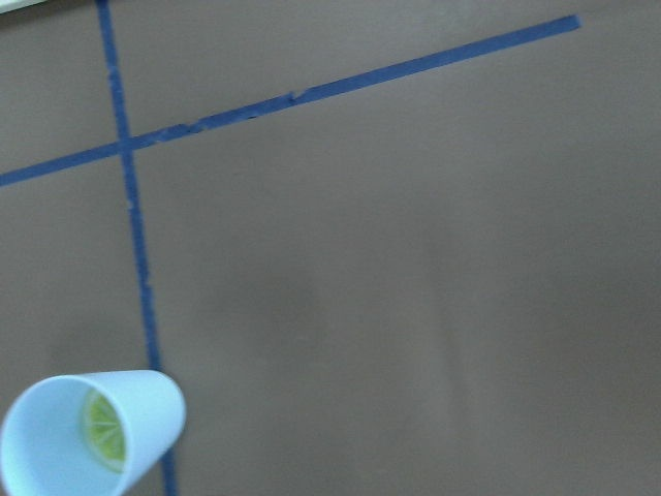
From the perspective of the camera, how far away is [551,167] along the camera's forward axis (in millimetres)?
307

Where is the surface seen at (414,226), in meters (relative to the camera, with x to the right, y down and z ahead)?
(0.055, -0.013, 0.317)

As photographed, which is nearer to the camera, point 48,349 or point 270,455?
point 270,455

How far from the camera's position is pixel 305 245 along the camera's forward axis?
12.84 inches

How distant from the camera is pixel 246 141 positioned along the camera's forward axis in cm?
33.8

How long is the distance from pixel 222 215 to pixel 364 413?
166 mm

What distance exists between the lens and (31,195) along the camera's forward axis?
361 mm

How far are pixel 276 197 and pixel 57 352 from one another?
19.6 centimetres

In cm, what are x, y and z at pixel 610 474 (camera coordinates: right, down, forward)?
(17.0, 13.9, 28.9)

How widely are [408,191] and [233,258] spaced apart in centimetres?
12.9

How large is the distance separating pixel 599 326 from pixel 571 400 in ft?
0.16

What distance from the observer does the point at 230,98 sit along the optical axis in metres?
0.34

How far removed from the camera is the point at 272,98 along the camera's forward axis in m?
0.34

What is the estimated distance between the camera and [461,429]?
304 mm

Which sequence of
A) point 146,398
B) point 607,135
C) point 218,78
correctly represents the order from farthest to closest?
1. point 218,78
2. point 607,135
3. point 146,398

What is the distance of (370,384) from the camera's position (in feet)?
1.03

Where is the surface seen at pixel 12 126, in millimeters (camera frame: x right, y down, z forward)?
(-247, -93, 369)

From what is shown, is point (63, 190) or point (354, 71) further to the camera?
point (63, 190)

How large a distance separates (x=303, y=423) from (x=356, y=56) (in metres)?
0.25

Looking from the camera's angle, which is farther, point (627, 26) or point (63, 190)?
point (63, 190)

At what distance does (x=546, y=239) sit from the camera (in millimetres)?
304

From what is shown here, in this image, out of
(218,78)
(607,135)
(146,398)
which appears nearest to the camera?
(146,398)

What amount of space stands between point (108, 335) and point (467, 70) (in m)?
0.31
